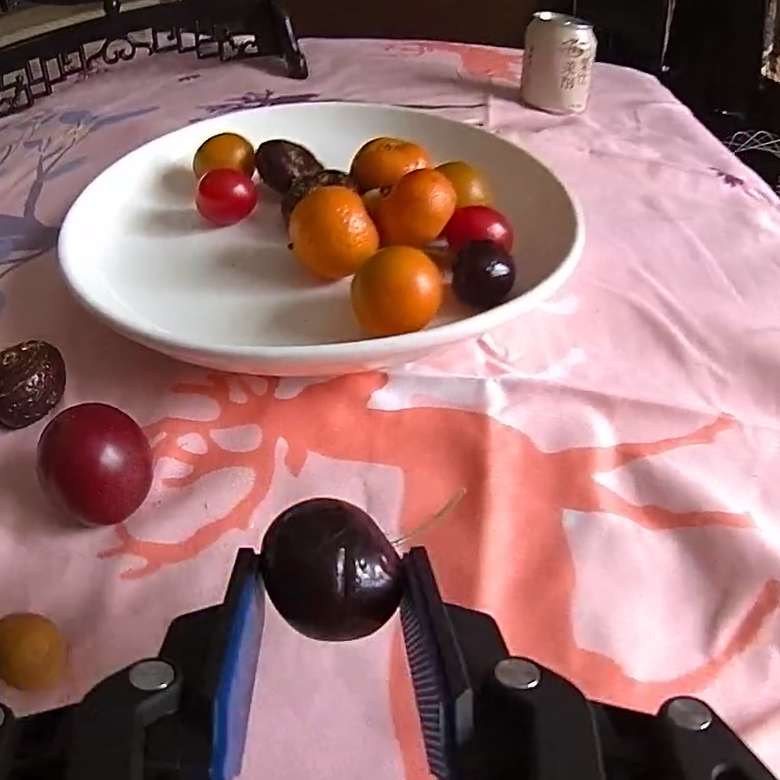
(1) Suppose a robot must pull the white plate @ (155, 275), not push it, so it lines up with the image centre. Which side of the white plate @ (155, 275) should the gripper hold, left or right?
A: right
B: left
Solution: A
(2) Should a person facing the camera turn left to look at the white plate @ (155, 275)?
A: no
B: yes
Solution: A
